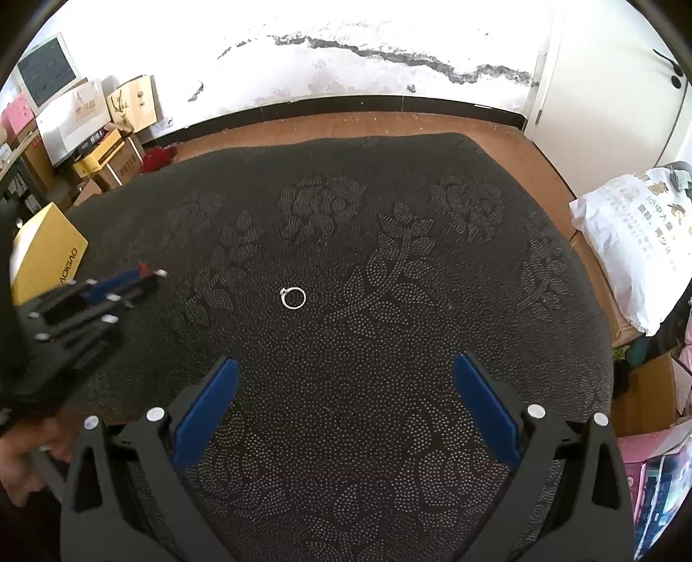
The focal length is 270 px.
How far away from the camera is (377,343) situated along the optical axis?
0.187 metres

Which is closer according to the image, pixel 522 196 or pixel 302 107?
pixel 522 196

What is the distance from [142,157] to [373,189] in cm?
163.8

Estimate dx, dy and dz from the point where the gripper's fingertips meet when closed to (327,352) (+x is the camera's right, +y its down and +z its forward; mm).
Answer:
(-15, 13, 57)

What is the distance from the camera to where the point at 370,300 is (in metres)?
0.205

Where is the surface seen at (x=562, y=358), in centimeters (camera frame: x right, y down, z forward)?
(18.5, 6.5, 16.5)

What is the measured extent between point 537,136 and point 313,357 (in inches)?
67.32

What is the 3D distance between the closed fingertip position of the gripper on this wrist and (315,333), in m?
0.068

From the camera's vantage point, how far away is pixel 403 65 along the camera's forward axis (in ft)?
3.291

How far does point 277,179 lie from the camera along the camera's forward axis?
0.944ft

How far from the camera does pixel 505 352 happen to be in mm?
175

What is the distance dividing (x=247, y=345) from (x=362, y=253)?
121mm

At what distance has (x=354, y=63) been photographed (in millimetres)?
1005

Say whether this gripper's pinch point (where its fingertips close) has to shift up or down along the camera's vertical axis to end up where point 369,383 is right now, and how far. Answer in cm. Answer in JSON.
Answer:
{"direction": "down", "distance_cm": 3.2}

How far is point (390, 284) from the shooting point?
0.210 metres

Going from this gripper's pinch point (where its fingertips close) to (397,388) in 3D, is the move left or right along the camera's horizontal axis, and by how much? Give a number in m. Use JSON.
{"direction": "right", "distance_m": 0.033}

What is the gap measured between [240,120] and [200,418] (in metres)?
1.639

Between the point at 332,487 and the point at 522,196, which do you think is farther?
the point at 522,196

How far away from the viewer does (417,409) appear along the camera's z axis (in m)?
0.161

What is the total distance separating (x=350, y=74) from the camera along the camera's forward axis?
1.061 meters

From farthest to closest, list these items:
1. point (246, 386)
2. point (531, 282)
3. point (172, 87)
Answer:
point (172, 87) > point (531, 282) > point (246, 386)

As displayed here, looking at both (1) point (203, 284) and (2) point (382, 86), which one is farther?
(2) point (382, 86)

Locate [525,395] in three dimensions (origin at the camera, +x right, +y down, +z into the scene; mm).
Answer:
(136, 86, 155)

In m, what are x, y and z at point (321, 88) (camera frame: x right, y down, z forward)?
(-0.137, -1.037, 1.128)

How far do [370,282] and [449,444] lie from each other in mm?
138

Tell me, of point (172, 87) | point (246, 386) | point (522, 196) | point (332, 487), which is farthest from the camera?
point (172, 87)

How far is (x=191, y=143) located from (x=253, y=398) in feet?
5.590
